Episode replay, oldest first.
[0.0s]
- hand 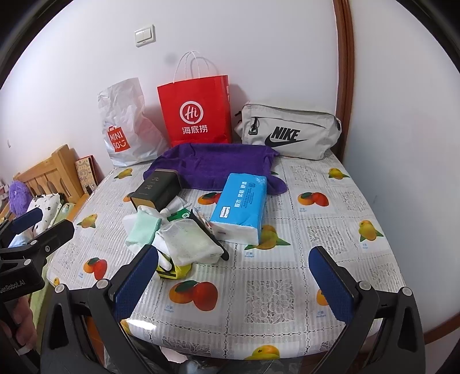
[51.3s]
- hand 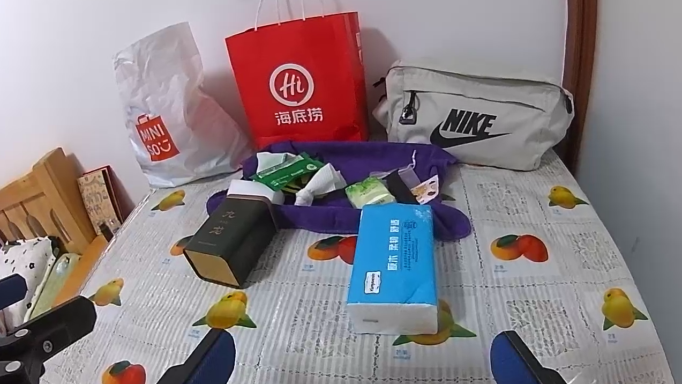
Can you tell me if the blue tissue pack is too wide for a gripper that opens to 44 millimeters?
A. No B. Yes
B. Yes
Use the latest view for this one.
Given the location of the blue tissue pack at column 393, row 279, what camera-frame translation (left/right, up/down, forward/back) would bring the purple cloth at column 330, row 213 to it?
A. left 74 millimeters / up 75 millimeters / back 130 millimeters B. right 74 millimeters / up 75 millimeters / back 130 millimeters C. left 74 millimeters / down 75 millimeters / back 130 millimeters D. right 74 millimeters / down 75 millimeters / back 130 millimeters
D. right 74 millimeters / down 75 millimeters / back 130 millimeters
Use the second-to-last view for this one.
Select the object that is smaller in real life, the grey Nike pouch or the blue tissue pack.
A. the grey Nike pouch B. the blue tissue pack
B. the blue tissue pack
